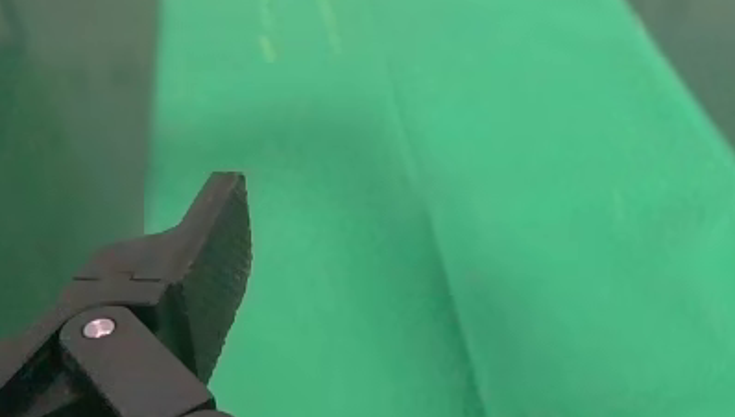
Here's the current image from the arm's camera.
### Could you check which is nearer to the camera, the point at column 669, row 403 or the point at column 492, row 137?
point at column 669, row 403

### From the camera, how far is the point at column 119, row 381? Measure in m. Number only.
0.097

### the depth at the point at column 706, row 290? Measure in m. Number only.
0.665

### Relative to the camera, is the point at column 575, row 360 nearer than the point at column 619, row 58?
yes

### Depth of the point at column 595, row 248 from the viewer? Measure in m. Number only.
0.714

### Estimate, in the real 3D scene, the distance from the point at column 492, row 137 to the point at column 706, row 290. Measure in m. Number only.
0.270

